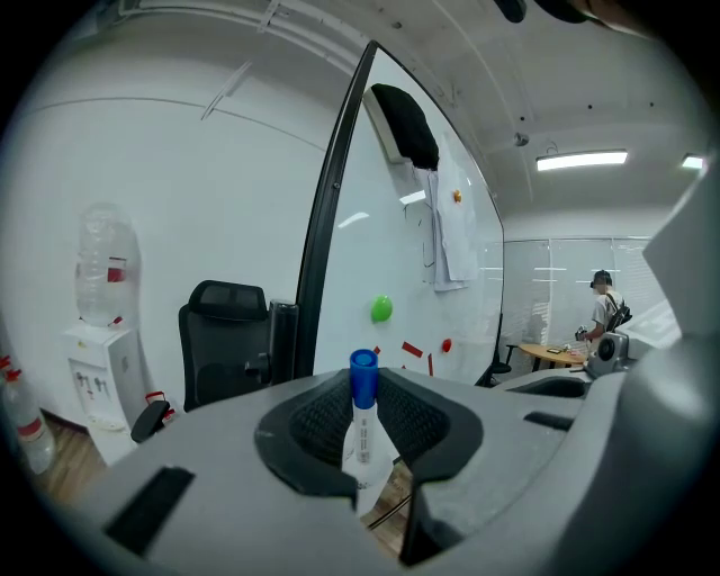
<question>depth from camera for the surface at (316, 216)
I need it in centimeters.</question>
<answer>14.2 cm.</answer>
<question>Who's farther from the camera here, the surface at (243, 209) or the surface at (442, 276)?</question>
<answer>The surface at (442, 276).</answer>
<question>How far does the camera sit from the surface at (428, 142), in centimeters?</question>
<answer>17.0 cm.</answer>
